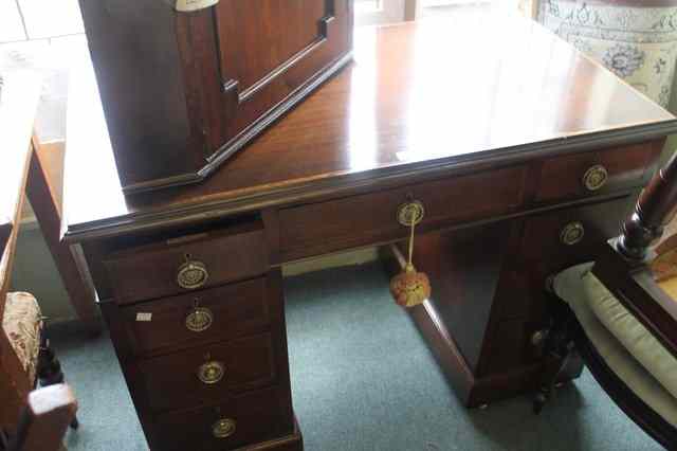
What's the range from the camera to the tasseled key fob in m? Format: JSON

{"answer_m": 1.94}

How far does the camera sit from the chair leg at (554, 352) in m? Format: JSON

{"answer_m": 2.15}

Would you say the drawer front at (386, 204) or the surface at (657, 36) is farther from the camera? Format: JSON

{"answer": "surface at (657, 36)"}

In this picture, how far from the camera is the surface at (189, 344) in m? Format: JSON

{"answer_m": 1.85}

What depth would a depth sensor at the camera report for the surface at (139, 366) in m? Format: JSON

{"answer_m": 1.84}

Next, the distance between the chair leg at (554, 352) and the drawer front at (386, 204). Answer in m. Format: JSON

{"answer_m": 0.62}

Could you work out the distance between the tasseled key fob at (409, 276) and the surface at (189, 344) in m? Format: JSON

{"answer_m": 0.47}

How far off is the surface at (105, 284) from whoever took this picture in m? Format: JSON

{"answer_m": 1.71}

